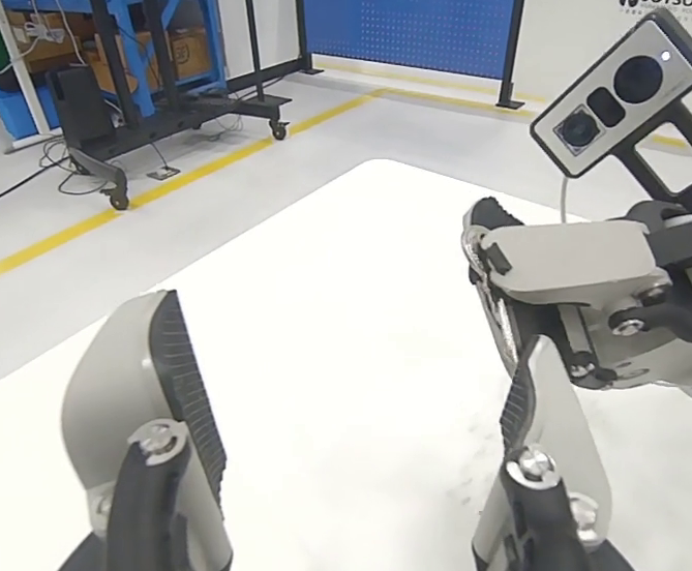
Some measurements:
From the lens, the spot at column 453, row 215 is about 59 centimeters away.
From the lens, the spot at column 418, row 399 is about 36 centimeters away.
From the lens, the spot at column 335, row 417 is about 35 centimeters away.
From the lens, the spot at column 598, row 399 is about 36 centimeters away.
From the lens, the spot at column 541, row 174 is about 235 centimeters away.
